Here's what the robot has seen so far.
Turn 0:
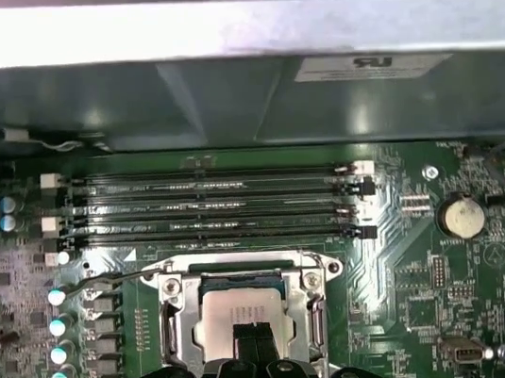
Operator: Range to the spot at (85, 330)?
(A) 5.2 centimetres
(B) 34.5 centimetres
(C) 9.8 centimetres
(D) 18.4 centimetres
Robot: (D) 18.4 centimetres
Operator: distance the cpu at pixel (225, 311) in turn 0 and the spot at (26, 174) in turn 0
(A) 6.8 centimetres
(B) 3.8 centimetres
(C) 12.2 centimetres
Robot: (C) 12.2 centimetres
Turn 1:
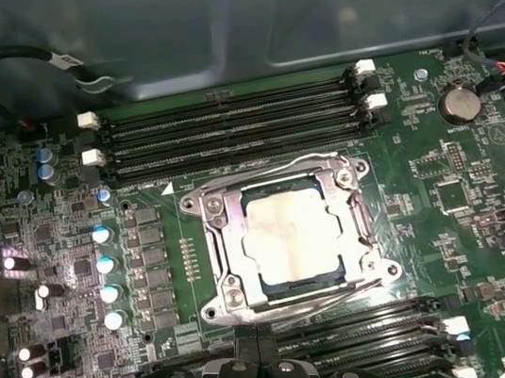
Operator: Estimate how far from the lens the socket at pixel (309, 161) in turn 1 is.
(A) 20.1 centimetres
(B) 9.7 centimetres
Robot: (A) 20.1 centimetres
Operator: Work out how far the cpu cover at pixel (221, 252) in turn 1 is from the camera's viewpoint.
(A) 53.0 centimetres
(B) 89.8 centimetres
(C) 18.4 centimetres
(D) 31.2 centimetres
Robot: (C) 18.4 centimetres
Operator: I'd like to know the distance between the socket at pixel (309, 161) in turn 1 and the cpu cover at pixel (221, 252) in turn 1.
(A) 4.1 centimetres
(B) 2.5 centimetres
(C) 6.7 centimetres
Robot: (C) 6.7 centimetres
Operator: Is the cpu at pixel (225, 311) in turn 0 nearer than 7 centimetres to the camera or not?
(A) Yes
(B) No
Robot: (B) No
